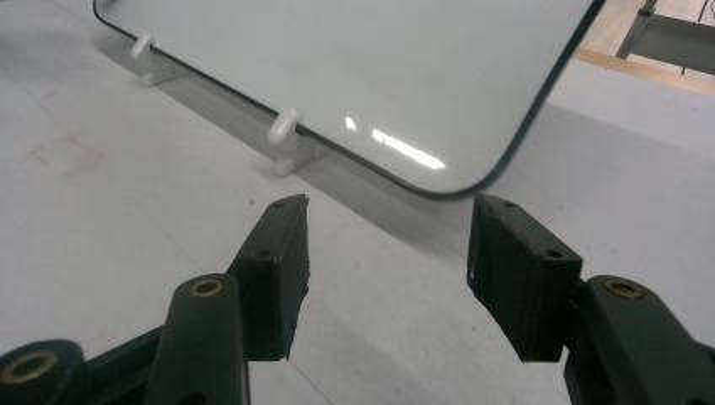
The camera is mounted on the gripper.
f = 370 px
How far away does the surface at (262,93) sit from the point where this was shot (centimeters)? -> 22.5
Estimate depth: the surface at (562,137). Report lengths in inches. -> 10.3
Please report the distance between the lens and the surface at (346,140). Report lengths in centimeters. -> 19.4
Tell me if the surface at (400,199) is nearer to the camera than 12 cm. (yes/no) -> No.
